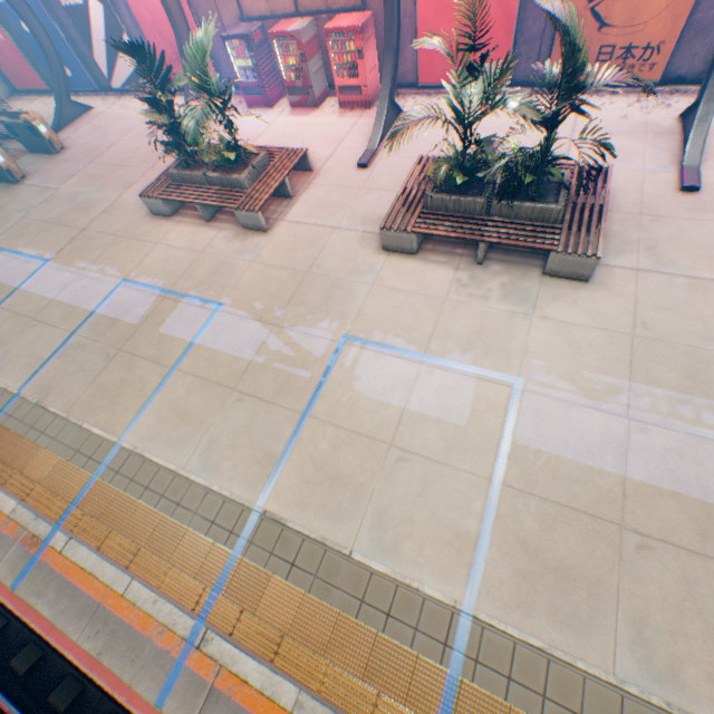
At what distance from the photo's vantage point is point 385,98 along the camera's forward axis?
380 inches

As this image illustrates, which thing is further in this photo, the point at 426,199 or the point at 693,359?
the point at 426,199

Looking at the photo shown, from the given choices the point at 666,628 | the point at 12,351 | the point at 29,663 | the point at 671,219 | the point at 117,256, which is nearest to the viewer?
the point at 666,628

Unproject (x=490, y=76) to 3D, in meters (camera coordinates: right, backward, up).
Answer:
(2.01, -5.38, 4.23)

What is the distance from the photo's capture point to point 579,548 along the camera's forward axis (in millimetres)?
4316

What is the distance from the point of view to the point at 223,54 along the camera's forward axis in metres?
12.7

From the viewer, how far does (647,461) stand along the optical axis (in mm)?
4695

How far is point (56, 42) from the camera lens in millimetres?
14953

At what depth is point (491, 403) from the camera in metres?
5.48

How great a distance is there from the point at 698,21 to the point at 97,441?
15.3 m

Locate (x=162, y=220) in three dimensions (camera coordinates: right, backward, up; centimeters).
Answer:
(-538, -988, 378)

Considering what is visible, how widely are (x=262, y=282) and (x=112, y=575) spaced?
18.5 ft

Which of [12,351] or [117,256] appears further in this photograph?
[117,256]

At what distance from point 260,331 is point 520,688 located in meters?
6.33

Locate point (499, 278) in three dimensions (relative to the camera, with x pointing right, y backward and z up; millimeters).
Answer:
(2696, -6766, 1491)

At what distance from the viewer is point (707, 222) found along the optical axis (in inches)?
261

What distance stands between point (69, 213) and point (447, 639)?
562 inches

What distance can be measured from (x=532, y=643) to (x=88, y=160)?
58.7ft

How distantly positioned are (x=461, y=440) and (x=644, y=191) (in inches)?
264

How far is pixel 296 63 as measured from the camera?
36.5ft

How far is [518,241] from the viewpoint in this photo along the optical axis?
21.0 ft

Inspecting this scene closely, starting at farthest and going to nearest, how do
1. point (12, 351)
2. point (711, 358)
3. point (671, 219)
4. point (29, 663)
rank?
point (12, 351), point (671, 219), point (29, 663), point (711, 358)

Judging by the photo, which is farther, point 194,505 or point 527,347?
point 527,347
